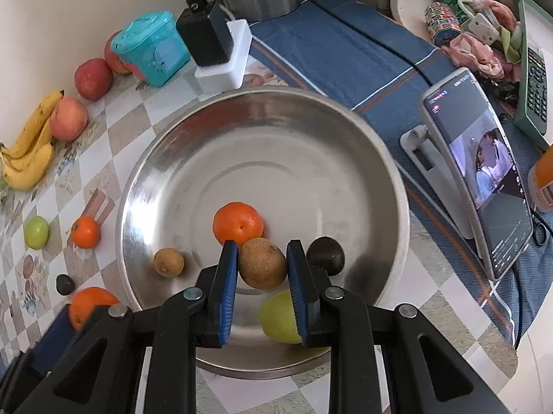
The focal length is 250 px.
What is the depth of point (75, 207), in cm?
26.2
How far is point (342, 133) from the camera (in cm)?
18.8
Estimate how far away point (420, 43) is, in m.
0.23
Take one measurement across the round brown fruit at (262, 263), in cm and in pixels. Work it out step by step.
Real size: about 2.6 cm
Edges: (262, 237), (262, 291)
Apparent size = 291 - 237 = 54 px
